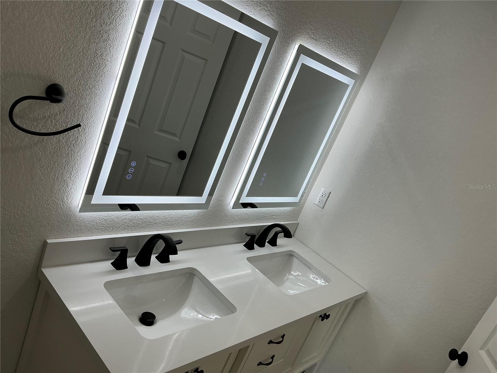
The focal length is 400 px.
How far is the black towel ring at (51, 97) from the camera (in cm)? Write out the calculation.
Opposite edges: (8, 119), (65, 93)
Physical size ≈ 17.2 cm
Apparent size = √((65 - 8)² + (119 - 93)²) = 63 px
Distance from the camera = focal length · physical size / apparent size = 400 · 17.2 / 63 = 109.2 cm
